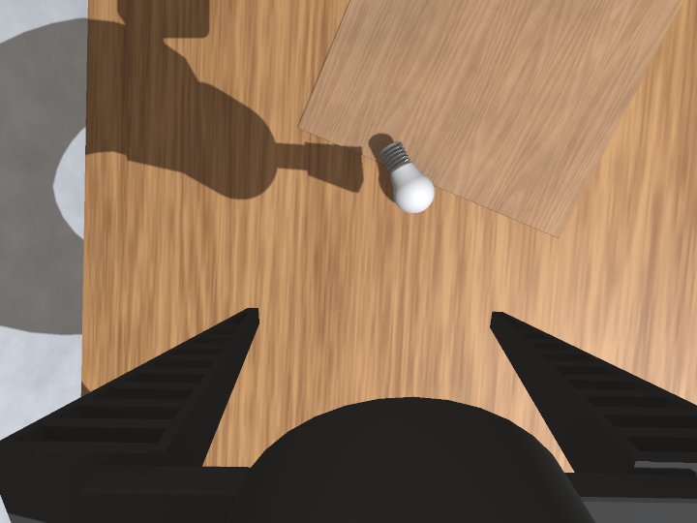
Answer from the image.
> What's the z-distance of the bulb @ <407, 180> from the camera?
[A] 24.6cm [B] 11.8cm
[A]
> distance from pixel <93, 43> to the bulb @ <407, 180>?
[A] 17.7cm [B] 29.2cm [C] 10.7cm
[B]
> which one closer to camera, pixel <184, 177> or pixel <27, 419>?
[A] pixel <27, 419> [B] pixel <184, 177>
[B]
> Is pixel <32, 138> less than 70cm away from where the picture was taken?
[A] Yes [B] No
[A]
